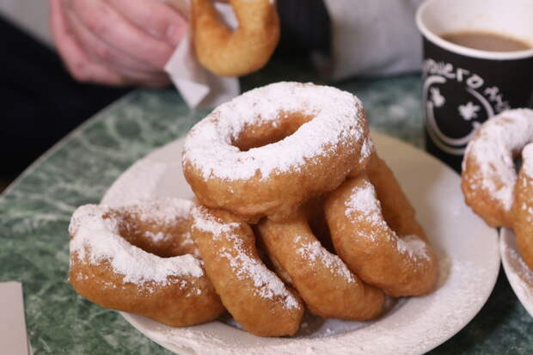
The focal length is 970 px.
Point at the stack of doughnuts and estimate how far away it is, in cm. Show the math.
Pixel: (263, 222)
Opposite edges: (72, 263), (402, 193)
Span in pixels = √((402 − 72)² + (263 − 193)²) = 337 px
Real span ≈ 15.5 cm
Depth = focal length × real span / span in pixels = 970 × 15.5 / 337 = 44.6 cm
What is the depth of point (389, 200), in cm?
48.9
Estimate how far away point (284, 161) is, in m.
0.426
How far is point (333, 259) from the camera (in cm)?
44.3
